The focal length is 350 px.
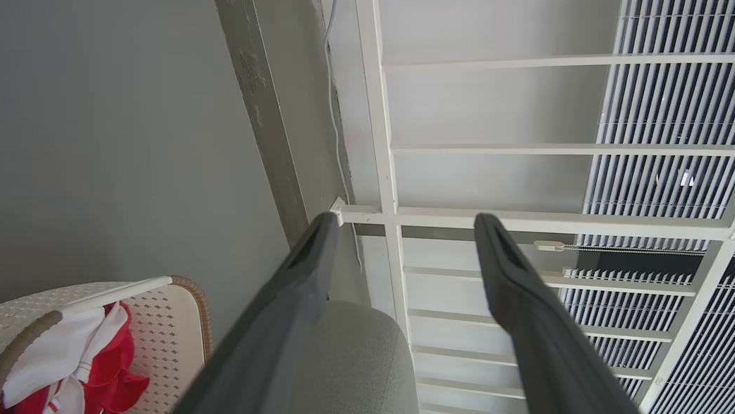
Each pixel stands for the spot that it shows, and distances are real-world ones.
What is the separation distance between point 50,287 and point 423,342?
110.9 cm

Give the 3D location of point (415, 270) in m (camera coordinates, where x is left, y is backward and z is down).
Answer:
(-0.145, -1.029, 0.191)

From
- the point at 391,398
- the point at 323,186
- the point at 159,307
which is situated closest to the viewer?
the point at 159,307

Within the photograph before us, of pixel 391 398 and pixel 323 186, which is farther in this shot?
pixel 323 186

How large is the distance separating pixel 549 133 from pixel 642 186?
272 mm

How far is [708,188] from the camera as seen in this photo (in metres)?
0.73

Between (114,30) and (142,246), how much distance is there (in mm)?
290

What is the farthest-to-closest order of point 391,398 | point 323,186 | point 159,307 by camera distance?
point 323,186 > point 391,398 > point 159,307

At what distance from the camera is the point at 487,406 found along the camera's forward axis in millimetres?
1334

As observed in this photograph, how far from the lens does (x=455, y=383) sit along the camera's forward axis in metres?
1.29

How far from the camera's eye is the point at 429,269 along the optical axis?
3.421ft

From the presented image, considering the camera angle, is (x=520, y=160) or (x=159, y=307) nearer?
(x=159, y=307)

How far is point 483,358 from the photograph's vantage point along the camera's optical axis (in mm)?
1141

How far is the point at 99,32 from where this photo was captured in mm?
436

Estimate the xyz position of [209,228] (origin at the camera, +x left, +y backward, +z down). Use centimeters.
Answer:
(27.9, -62.8, 3.8)

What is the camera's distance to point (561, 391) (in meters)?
0.06

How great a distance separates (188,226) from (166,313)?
0.18 meters

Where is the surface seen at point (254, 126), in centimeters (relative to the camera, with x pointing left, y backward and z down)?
(23.3, -72.8, -16.6)

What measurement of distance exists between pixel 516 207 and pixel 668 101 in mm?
492

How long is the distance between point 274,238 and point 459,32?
689 mm

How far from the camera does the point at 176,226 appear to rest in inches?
22.13

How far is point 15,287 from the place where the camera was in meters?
0.37

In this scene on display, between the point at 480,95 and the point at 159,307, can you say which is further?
the point at 480,95
